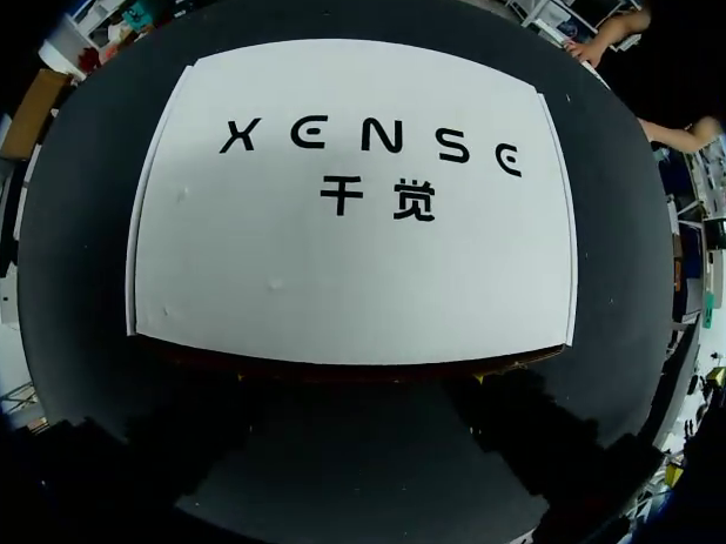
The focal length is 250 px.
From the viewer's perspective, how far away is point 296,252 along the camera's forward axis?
7.2 cm

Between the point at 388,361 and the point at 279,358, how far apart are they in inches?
1.33

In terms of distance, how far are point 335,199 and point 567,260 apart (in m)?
0.096

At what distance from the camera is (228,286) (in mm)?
70

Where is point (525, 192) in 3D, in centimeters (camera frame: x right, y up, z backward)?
(6.4, 3.1, -7.9)

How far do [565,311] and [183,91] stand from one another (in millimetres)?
197

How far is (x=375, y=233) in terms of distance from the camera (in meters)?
0.073

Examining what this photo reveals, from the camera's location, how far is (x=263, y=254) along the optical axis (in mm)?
71

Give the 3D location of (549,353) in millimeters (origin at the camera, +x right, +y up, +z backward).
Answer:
(76, -33, -76)

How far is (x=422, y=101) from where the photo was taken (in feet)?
0.252

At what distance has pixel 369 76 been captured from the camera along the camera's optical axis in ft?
0.247

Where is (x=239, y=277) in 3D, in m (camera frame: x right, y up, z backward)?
(-0.038, -0.002, -0.070)

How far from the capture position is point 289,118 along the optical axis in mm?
73

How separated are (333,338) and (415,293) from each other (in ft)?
0.093

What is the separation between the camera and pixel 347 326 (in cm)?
7.2

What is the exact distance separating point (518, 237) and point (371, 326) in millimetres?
62

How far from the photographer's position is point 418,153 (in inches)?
2.97

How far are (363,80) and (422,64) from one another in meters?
0.031
